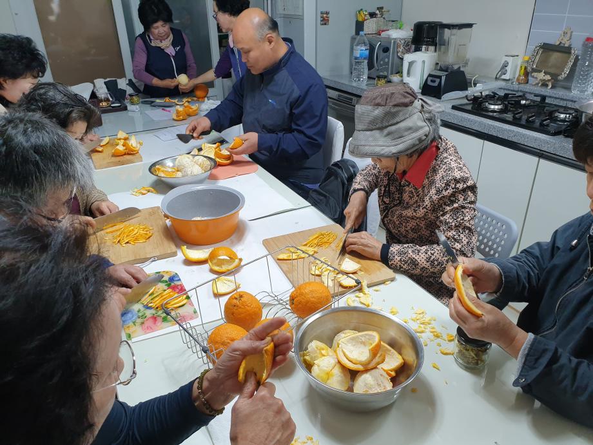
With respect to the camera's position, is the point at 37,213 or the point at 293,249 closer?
the point at 37,213

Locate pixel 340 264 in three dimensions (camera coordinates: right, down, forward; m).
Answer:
(0.15, 0.14, 1.36)

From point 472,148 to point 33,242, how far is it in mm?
2654

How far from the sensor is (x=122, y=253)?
146 cm

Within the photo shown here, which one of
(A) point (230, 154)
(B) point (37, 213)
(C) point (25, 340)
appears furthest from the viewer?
(A) point (230, 154)

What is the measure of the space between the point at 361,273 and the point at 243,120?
5.36ft

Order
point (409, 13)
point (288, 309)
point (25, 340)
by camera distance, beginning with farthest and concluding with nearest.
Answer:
point (409, 13) > point (288, 309) > point (25, 340)

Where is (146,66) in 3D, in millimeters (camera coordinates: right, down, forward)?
(-1448, -1505, 3961)

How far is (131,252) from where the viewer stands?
1470 mm

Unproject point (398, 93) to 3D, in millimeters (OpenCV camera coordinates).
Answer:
(335, -427, 1353)

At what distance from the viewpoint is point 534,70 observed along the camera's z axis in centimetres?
304

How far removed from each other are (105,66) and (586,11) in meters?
4.73

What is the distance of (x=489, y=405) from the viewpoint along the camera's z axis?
0.88 meters

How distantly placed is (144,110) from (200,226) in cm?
230

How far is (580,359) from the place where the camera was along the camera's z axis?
88cm

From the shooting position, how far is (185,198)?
5.46ft

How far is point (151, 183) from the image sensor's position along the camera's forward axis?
6.84 feet

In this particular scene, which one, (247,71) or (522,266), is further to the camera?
(247,71)

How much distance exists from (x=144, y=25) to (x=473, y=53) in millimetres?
2914

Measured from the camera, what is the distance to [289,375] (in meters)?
0.97

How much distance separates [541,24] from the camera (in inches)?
116

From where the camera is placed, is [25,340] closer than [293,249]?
Yes

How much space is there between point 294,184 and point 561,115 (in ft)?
5.32
